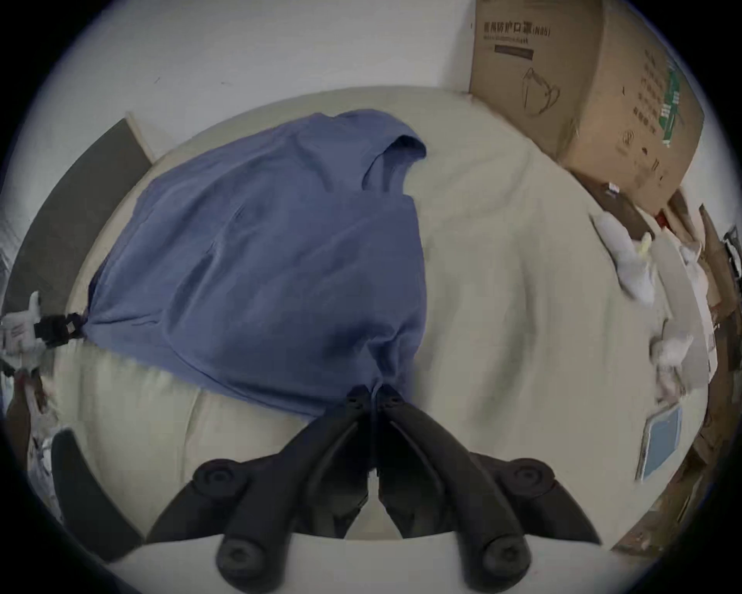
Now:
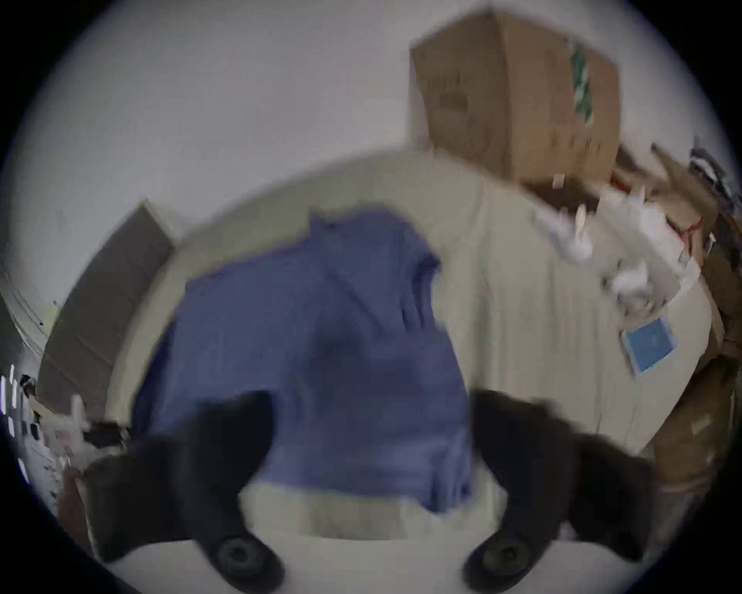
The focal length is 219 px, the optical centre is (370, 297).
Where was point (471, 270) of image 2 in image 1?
[509, 263]
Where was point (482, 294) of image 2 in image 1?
[520, 316]
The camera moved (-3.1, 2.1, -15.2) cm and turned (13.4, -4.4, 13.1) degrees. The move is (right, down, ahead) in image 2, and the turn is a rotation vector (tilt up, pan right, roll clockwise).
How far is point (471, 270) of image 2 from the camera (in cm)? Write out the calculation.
In image 1: (509, 263)
Lens distortion: too large to triangulate
Estimated depth ~ 30.0 cm
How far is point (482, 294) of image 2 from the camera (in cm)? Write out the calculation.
In image 1: (520, 316)
Lens distortion: too large to triangulate
Estimated depth ~ 27.1 cm
